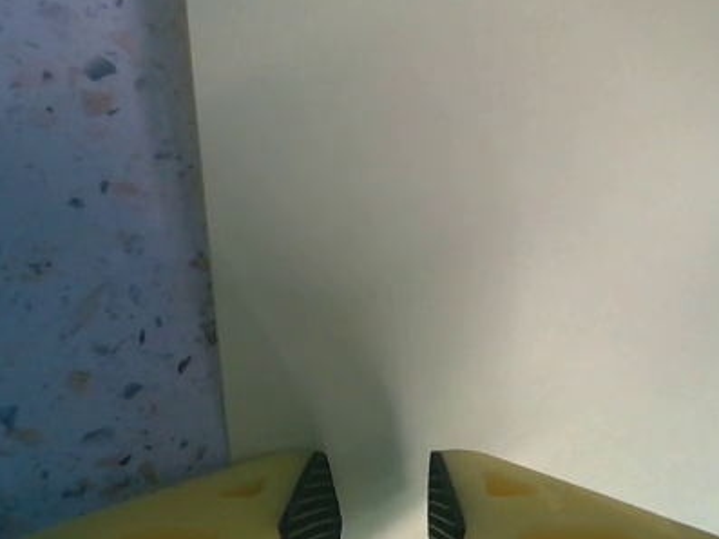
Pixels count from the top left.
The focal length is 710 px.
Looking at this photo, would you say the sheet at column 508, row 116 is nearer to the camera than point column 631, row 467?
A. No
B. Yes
B
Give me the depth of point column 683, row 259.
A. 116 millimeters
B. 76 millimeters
A
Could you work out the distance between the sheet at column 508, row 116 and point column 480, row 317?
28 millimeters
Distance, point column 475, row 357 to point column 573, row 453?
28 millimeters
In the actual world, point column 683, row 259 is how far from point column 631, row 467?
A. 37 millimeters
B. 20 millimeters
A
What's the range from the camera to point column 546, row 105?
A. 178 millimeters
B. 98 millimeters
B
